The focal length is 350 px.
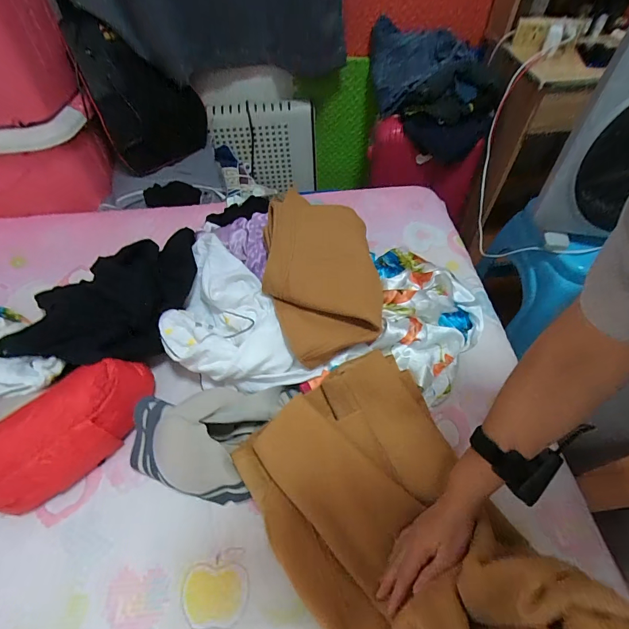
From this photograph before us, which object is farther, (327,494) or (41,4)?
(41,4)

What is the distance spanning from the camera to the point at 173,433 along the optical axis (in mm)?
507

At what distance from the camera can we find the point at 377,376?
581 millimetres

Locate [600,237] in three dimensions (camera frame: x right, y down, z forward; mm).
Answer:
(668, -180, 801)

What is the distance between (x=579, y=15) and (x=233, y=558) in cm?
166.6

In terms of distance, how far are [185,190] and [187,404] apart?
0.722 metres

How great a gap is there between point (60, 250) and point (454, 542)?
104.3 cm

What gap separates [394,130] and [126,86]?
831 millimetres

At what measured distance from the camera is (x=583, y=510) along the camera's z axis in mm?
490

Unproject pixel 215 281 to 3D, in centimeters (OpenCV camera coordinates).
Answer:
(-18.4, -6.1, 64.7)

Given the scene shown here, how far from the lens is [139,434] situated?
551 millimetres

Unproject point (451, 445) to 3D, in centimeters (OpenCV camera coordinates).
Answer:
(22.3, 21.3, 56.2)

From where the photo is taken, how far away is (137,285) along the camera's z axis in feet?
2.287

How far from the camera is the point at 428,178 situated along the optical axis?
4.158 feet

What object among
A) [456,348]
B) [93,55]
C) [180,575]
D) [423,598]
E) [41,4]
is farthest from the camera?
[93,55]

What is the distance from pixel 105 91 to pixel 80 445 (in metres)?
1.058

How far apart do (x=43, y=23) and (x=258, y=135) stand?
610mm

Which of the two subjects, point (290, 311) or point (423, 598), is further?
point (290, 311)

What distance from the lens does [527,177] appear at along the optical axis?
1.189 meters

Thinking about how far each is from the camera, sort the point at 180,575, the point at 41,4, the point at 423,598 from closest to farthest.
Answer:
the point at 423,598, the point at 180,575, the point at 41,4

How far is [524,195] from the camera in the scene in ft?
4.120

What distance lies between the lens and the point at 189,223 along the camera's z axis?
0.917 m

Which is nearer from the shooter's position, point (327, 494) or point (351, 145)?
point (327, 494)
